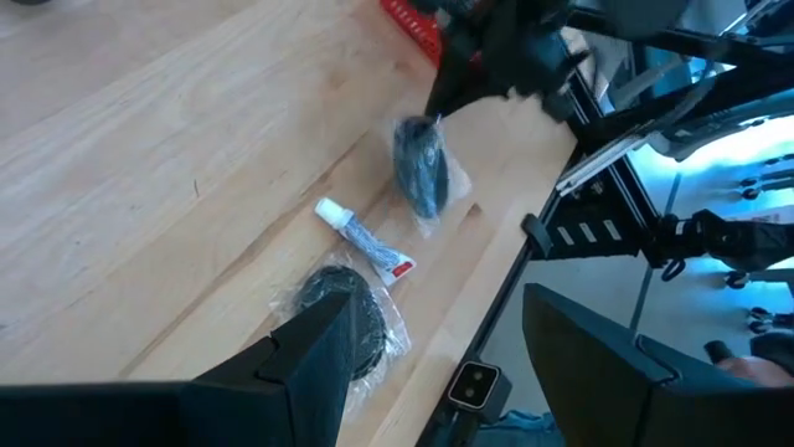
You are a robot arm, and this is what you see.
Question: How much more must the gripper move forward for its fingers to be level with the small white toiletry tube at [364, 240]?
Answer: 218 millimeters.

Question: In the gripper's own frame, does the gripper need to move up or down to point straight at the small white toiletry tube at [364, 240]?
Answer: Down.

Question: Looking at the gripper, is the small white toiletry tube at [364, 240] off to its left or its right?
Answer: Left.

